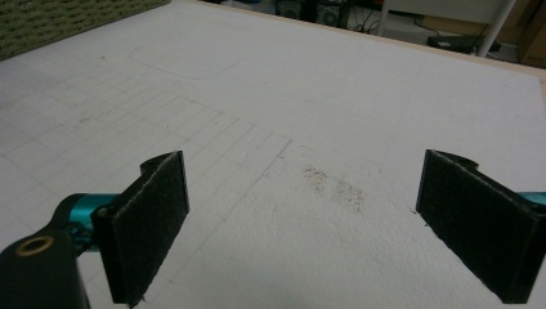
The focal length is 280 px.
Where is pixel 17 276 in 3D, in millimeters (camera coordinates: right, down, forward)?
(-46, 22, 51)

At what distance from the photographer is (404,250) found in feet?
0.560

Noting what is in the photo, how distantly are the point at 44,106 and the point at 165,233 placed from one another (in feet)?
0.961

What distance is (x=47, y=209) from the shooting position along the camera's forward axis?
192mm

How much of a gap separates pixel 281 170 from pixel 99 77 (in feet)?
0.846

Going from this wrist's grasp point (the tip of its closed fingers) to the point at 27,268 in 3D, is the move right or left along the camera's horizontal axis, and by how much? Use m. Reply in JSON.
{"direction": "left", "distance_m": 0.055}

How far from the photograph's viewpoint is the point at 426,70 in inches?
13.47

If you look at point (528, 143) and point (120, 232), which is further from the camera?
point (528, 143)

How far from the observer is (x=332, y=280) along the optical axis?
0.158m

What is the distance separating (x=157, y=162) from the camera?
8.8cm

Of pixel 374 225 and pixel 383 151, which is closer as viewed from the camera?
pixel 374 225

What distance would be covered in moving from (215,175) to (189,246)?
0.194ft

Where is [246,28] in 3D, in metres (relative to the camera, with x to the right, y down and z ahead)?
(-0.041, -0.199, 0.443)

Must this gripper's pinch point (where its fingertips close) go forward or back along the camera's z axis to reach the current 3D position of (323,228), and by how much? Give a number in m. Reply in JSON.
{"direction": "forward", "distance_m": 0.069}

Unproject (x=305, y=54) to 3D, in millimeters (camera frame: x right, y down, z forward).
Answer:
(44, -132, 372)

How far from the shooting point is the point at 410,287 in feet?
0.507

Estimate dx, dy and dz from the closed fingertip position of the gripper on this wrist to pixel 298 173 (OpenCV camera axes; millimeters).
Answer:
(11, 8, 104)

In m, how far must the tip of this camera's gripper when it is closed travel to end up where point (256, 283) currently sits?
0.081

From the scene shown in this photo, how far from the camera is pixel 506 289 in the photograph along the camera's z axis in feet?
0.210

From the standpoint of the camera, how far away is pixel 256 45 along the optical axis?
1.288ft

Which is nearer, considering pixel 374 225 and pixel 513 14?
pixel 374 225

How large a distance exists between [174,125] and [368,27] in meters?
2.163

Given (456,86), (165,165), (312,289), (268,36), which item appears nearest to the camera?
(165,165)

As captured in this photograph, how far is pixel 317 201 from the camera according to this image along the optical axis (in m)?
0.197

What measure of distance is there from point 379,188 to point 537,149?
0.505ft

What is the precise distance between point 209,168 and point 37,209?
119 mm

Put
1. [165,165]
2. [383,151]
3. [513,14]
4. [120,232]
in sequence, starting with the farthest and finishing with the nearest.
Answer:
[513,14] > [383,151] > [165,165] > [120,232]
